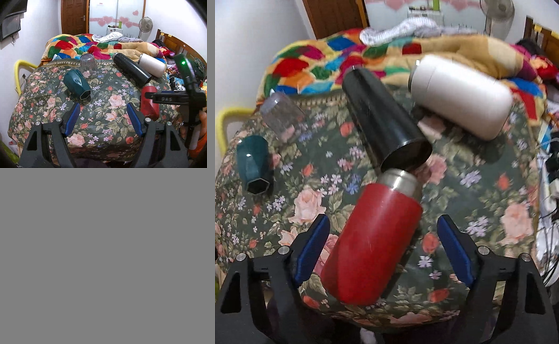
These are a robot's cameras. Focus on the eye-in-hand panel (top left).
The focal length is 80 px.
Edge to edge, how wide is the teal cup at column 77, row 84?
62 mm
Could you estimate how far the black cup at column 130, row 70 is from the camera?
298 mm
